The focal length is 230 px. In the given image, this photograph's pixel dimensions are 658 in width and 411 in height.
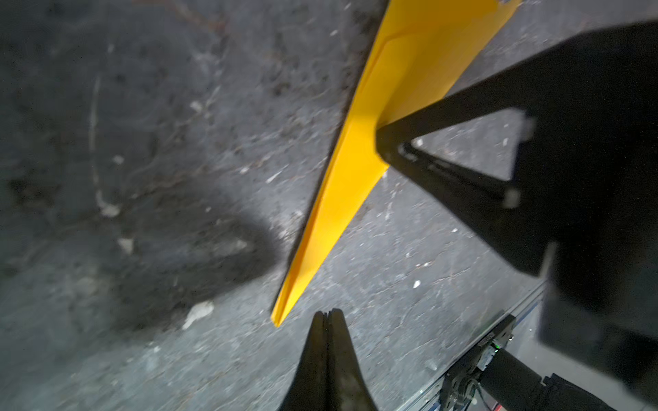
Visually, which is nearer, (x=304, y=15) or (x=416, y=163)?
(x=304, y=15)

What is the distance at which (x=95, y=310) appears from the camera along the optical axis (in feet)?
0.251

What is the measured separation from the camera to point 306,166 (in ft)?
0.342

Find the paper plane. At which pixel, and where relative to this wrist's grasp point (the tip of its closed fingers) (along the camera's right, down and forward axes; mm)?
[355, 170], offset (15, -62, 24)

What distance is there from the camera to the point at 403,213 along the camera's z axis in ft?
0.504

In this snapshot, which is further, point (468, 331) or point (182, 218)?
point (468, 331)

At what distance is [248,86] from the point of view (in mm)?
82

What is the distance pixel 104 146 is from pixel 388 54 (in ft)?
0.364

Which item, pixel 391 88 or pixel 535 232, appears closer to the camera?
pixel 535 232

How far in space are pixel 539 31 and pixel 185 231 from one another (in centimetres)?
28.0

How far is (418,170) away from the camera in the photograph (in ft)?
0.347

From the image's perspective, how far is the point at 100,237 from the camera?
0.072 meters

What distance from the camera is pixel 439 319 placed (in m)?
0.238

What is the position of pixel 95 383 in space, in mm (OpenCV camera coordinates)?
(-83, 64, 83)

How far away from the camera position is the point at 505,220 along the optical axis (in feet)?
0.259

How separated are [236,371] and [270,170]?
97mm

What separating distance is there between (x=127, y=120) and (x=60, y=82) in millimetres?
15

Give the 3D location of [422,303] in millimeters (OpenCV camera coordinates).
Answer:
(85, 92, 206)
